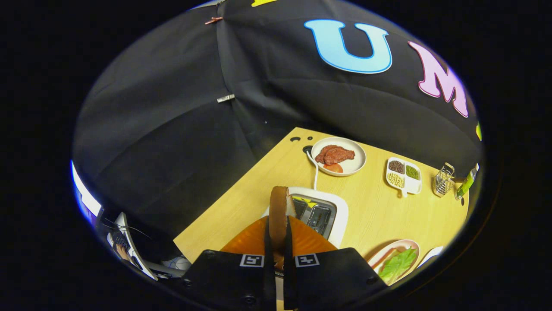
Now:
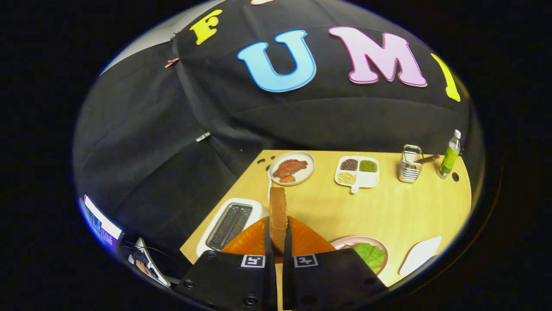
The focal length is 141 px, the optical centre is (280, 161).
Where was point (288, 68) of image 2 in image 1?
[363, 52]
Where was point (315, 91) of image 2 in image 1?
[382, 84]
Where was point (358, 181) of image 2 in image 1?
[406, 185]
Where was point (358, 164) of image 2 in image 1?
[405, 168]
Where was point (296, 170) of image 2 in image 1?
[343, 160]
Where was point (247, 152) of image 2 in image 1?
[272, 125]
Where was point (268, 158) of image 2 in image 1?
[303, 137]
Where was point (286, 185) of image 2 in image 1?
[332, 175]
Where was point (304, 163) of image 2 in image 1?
[352, 153]
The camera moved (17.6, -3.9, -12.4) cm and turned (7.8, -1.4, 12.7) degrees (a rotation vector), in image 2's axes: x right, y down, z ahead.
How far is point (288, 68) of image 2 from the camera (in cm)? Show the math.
In image 1: (363, 52)
Lens distortion: too large to triangulate
Depth ≈ 46.7 cm
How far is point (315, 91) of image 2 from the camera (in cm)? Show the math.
In image 1: (382, 84)
Lens distortion: too large to triangulate
Depth ≈ 51.1 cm
